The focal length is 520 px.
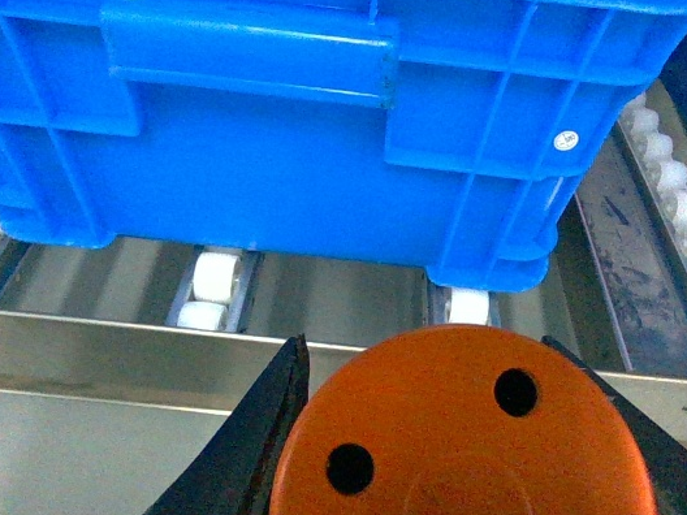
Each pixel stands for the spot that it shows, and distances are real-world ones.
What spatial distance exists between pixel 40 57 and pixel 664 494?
22.9cm

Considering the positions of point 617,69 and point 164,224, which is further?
point 164,224

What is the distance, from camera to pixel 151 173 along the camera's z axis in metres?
0.240

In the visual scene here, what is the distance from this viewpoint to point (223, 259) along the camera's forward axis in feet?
0.951

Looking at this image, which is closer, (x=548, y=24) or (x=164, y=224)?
(x=548, y=24)

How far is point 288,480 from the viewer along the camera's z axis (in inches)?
2.46

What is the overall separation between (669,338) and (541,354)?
0.879ft

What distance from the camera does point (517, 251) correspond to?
0.260 meters

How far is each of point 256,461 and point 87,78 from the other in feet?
0.617

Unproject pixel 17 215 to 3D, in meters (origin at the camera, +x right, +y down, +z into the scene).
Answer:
(-0.171, -0.022, 0.273)

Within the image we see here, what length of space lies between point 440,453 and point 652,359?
0.260 m

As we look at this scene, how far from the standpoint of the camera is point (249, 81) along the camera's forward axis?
174mm

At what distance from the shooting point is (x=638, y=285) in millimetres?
299

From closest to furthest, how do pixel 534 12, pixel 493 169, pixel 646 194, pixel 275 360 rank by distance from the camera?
pixel 275 360 → pixel 534 12 → pixel 493 169 → pixel 646 194

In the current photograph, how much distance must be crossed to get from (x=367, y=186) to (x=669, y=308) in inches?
7.68

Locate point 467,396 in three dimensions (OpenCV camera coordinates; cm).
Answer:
(1.5, 1.7, 6.4)

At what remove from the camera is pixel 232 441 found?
2.72 inches

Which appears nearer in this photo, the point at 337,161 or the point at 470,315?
the point at 337,161

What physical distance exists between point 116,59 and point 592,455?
17.8cm

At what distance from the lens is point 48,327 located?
23.8cm

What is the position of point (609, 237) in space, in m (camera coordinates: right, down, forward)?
(0.164, -0.012, 0.318)

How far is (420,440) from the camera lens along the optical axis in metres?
0.063

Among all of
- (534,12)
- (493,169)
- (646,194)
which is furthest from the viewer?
(646,194)
